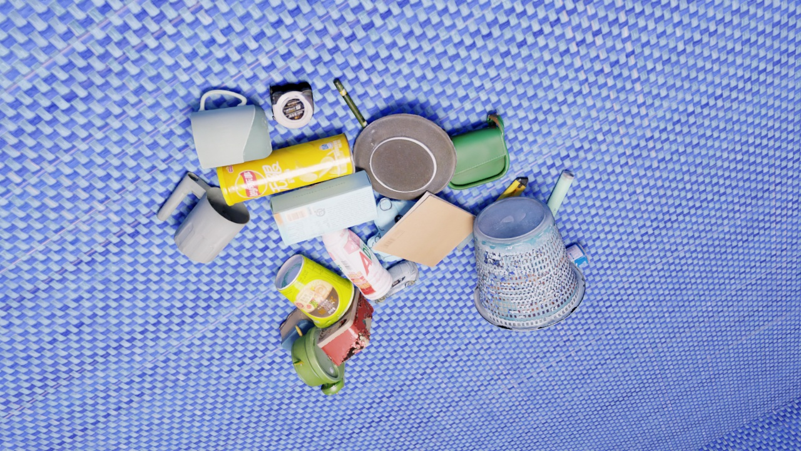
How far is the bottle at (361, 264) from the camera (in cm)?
109.3
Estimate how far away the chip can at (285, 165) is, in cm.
93.4
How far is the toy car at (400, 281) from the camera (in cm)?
118.4
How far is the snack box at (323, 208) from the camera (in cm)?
98.1
